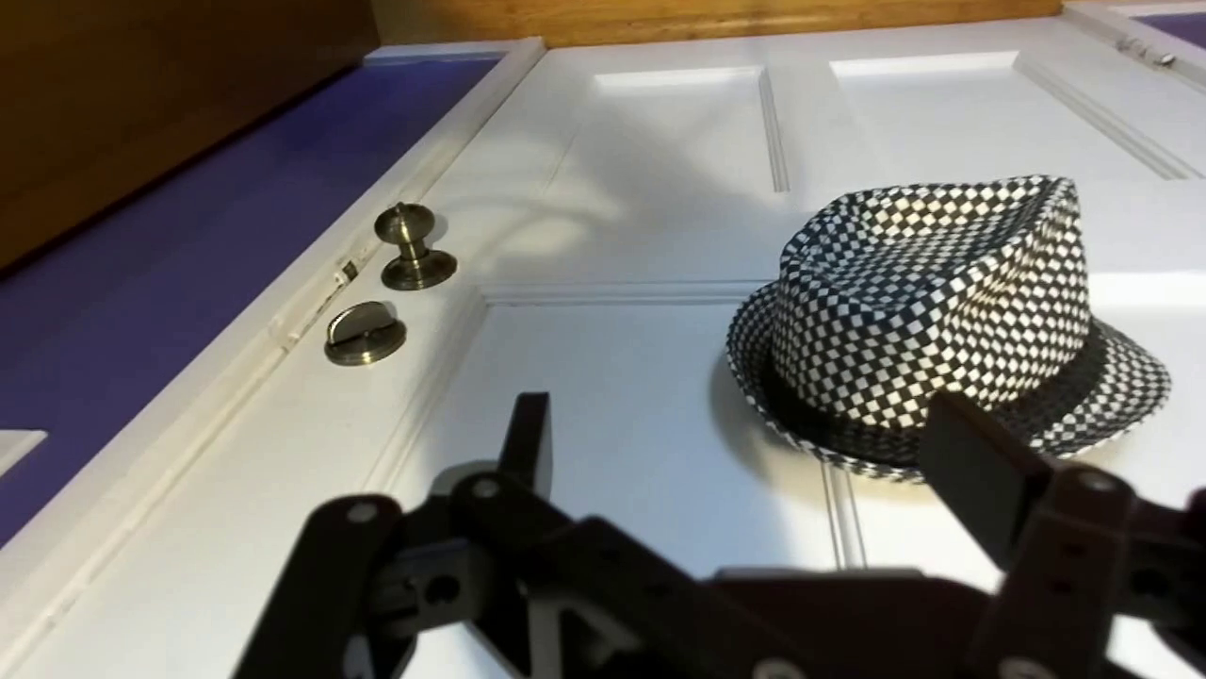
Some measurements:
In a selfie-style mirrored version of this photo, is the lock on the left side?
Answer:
no
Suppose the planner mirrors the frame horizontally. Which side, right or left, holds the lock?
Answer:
right
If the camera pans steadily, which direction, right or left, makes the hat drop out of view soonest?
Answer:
left
